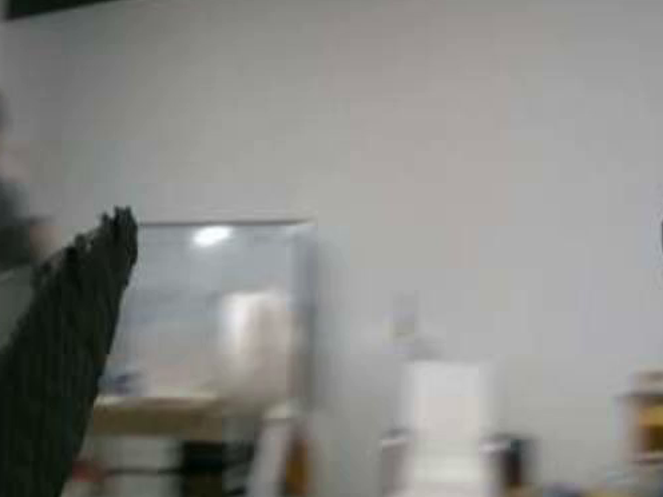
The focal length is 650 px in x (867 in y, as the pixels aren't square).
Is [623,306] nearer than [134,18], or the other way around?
[623,306]

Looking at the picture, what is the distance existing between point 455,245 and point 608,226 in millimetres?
955

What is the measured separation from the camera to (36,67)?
218.30 inches

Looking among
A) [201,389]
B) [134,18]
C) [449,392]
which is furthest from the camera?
[134,18]

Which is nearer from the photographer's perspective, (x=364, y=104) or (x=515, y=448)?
(x=515, y=448)

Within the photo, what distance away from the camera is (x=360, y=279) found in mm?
4435

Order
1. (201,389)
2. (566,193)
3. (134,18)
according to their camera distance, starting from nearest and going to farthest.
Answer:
(201,389), (566,193), (134,18)

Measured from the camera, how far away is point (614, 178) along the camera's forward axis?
13.184 ft

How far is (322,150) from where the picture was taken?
15.264 feet

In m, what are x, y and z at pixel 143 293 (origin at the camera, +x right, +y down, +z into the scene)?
(-1.354, 0.240, 4.784)

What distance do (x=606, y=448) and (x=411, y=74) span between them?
2220 millimetres

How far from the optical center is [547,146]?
417.8cm

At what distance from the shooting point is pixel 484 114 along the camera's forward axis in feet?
14.232

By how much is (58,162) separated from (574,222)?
398.2cm

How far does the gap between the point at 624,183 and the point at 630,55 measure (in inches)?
25.39

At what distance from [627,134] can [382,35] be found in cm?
172.6

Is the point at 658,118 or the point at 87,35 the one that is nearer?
the point at 658,118

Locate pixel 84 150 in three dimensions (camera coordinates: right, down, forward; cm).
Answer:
(-197.1, -59.6, 528.7)

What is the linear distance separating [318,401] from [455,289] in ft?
3.525

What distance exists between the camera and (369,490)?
4.212 m

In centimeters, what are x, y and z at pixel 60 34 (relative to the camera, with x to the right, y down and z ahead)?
(-226.3, -135.6, 551.6)

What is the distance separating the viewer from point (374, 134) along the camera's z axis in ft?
14.934

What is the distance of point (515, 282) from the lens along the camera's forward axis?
13.483 feet
